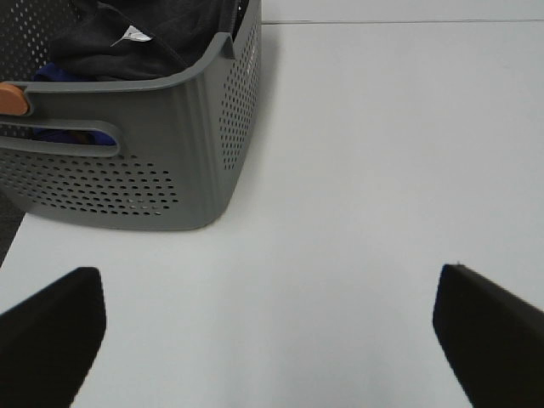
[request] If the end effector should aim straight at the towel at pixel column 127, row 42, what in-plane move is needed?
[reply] Go 13.7 centimetres left and 5.6 centimetres up.
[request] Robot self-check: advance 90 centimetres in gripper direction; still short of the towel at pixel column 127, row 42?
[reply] no
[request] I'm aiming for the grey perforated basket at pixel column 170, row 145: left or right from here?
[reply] The answer is left.
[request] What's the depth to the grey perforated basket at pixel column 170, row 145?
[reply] 32.3 centimetres from the camera.
